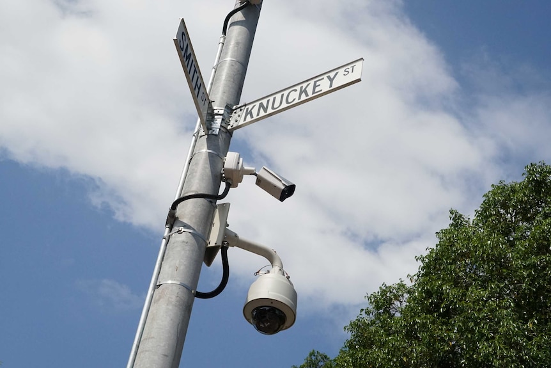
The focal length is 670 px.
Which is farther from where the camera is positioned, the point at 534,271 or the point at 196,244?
the point at 534,271

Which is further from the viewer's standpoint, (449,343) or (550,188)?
(550,188)

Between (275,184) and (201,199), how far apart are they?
61cm

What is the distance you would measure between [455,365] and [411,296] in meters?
2.19

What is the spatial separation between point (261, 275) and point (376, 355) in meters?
11.6

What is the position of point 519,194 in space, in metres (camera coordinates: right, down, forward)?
(6.05, 0.25, 16.56)

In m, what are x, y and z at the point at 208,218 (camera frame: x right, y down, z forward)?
(-0.37, 0.19, 3.68)

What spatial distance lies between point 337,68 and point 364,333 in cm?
1334

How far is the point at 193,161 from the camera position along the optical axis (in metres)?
3.93

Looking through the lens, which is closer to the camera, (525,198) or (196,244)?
(196,244)

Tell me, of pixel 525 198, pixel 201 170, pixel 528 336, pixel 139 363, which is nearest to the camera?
pixel 139 363

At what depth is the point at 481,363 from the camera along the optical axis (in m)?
13.4

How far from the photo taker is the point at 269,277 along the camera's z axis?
382cm

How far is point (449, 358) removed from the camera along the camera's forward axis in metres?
14.1

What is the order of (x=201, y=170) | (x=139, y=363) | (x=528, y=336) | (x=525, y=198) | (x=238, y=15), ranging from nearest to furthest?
(x=139, y=363) < (x=201, y=170) < (x=238, y=15) < (x=528, y=336) < (x=525, y=198)

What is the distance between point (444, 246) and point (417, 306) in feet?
5.46

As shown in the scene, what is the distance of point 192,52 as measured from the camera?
392 cm

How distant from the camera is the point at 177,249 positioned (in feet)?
11.3

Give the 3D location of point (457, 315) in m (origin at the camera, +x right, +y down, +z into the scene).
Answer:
(3.82, 2.77, 14.04)

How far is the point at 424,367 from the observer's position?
46.7 feet

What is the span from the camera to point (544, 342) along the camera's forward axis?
1291 cm

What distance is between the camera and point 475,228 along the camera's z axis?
656 inches

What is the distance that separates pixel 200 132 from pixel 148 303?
47.4 inches
